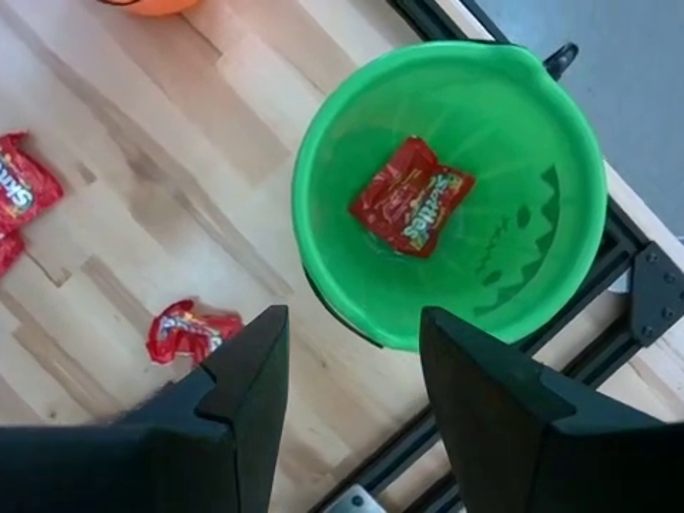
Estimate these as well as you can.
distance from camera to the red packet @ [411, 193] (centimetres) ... 36.2
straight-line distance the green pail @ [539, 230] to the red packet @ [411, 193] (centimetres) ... 10.3
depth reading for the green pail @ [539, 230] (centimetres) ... 29.3
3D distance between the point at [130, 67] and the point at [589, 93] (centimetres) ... 121.0
